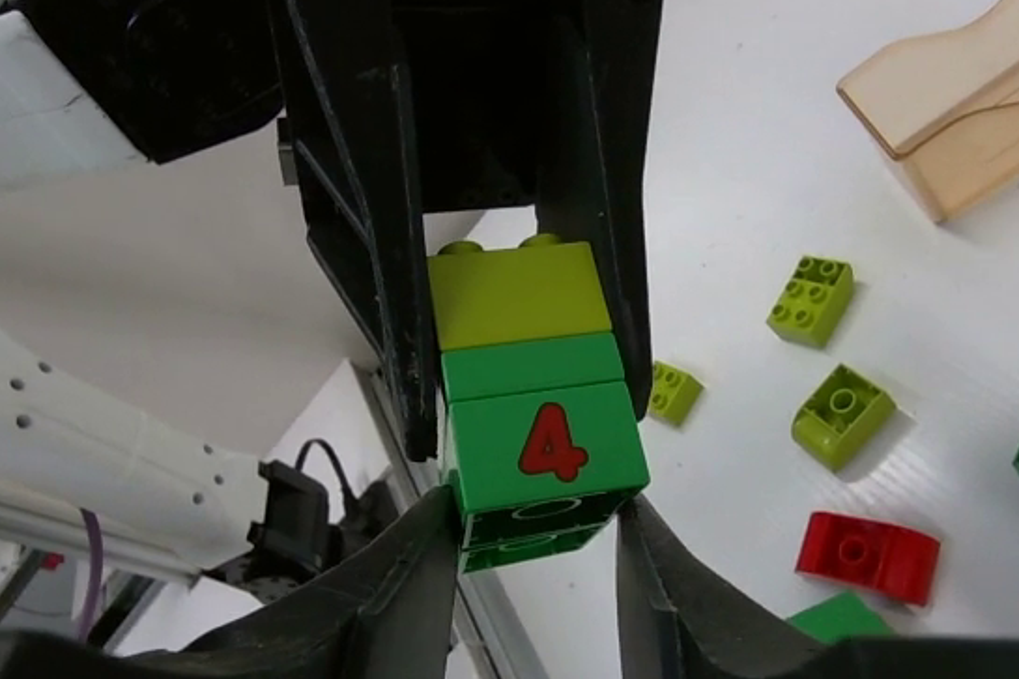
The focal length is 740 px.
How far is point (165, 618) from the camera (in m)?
0.844
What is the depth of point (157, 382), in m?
0.723
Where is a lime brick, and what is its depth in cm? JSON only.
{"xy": [535, 290], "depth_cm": 13.2}
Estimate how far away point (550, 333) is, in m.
0.129
